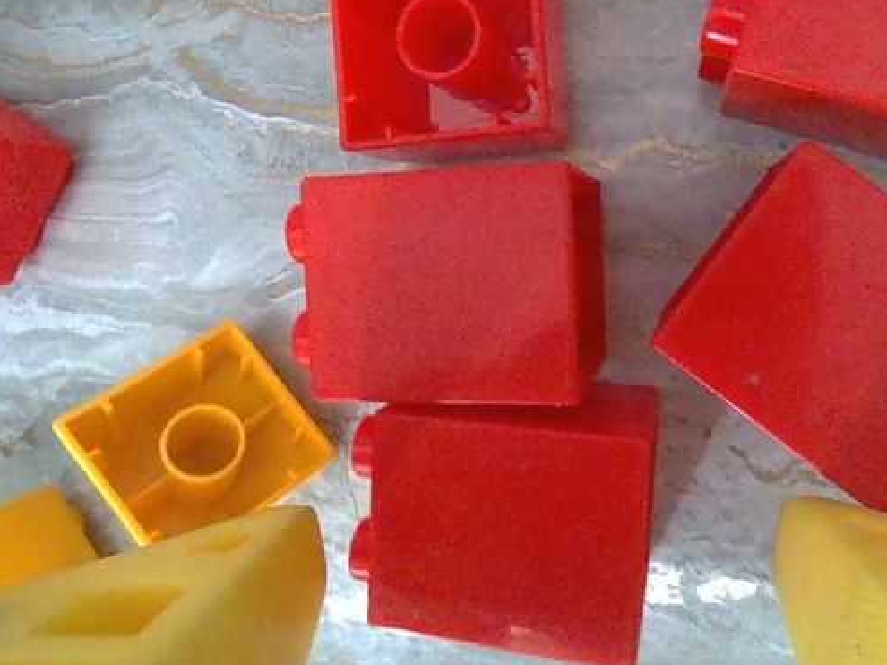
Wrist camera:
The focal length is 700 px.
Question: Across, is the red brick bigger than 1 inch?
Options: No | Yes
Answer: Yes

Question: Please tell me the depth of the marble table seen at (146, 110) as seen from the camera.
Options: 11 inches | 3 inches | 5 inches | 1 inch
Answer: 5 inches

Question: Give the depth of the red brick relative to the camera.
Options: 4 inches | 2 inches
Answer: 4 inches

